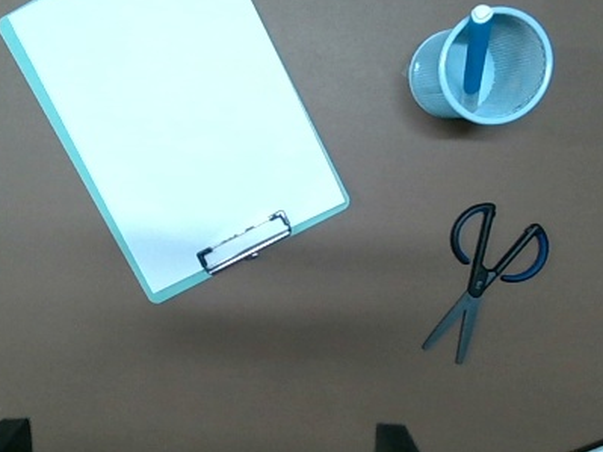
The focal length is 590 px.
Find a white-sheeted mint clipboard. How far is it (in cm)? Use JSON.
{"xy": [147, 56], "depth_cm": 54.8}
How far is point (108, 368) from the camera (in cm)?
59.7
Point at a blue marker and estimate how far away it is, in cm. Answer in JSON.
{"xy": [479, 21], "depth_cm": 42.7}
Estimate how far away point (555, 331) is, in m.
0.585
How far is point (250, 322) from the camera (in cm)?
58.8
